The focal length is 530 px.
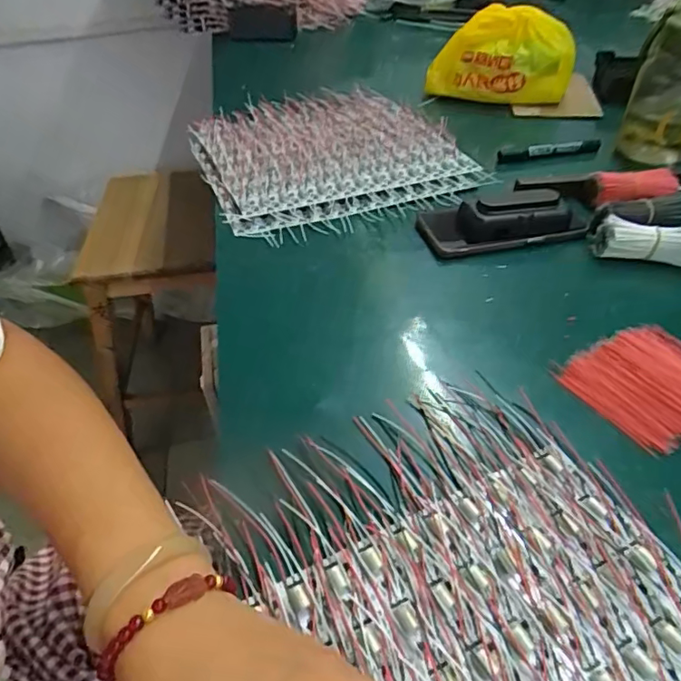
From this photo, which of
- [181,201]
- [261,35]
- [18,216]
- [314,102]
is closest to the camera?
[314,102]

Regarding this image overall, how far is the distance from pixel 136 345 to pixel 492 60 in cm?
116.2

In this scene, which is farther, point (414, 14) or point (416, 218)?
point (414, 14)

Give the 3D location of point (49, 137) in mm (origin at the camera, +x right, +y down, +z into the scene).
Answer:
(-780, -544, 1420)

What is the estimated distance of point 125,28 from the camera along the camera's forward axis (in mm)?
1140

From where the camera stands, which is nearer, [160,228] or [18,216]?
[160,228]

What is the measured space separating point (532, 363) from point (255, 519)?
243mm

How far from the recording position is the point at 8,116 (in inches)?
54.85

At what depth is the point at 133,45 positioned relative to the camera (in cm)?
122.4

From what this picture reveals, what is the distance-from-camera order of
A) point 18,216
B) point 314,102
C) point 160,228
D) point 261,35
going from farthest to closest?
1. point 18,216
2. point 160,228
3. point 261,35
4. point 314,102

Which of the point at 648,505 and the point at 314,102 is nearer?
the point at 648,505

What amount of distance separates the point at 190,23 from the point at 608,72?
2.678 ft

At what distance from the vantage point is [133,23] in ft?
3.67

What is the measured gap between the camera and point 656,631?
0.27 meters

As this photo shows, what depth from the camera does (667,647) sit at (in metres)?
0.27

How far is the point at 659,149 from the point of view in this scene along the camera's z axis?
652mm

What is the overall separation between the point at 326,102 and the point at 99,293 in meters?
0.49

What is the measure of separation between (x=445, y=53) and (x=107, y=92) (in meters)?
0.96

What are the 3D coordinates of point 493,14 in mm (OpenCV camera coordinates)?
(205, -437, 716)

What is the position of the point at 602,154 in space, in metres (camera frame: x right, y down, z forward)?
(0.330, -0.234, 0.674)

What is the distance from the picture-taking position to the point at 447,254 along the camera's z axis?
0.52m

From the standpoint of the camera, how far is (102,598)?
9.02 inches

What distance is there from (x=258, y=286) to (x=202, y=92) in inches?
34.13
